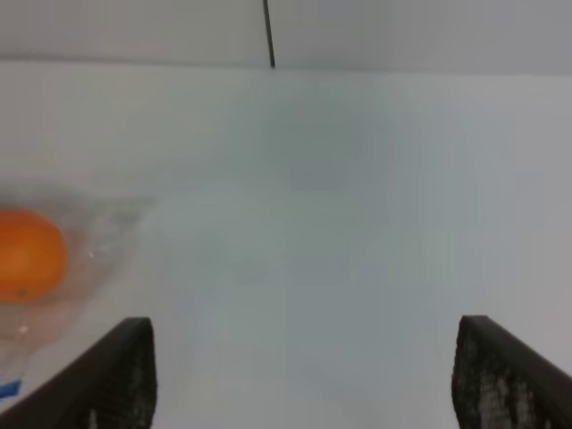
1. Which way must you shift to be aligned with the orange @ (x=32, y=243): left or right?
Left
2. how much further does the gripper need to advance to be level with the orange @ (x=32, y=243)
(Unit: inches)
~11.6 in
